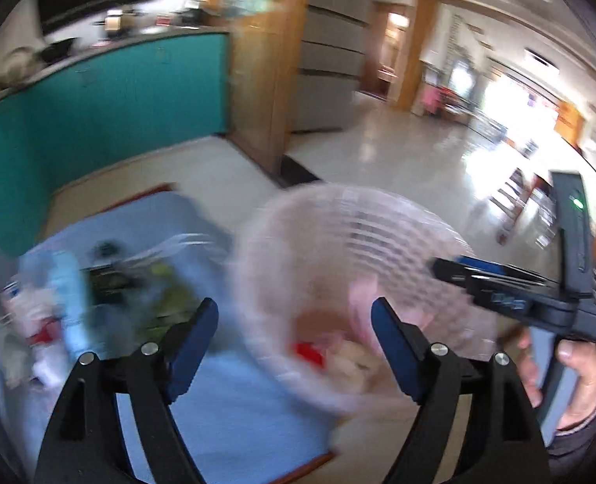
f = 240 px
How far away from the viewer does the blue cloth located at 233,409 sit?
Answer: Approximately 0.5 feet.
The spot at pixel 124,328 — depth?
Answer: About 0.6 feet.
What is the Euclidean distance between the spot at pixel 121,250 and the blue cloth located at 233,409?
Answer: Around 0.7 feet.
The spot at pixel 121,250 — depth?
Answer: Estimated at 0.8 feet.
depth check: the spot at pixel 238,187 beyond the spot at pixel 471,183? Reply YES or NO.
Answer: NO
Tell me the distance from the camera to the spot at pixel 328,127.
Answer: About 5.8 feet from the camera.
